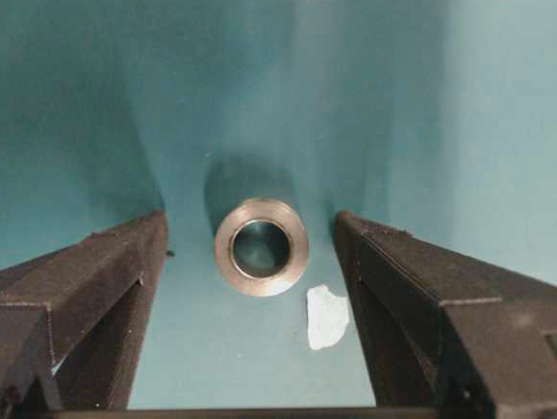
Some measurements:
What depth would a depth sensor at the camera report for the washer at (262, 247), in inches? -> 6.3
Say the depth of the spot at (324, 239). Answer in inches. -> 6.4
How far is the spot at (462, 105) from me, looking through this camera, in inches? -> 6.2
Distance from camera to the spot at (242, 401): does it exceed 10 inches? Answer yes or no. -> No
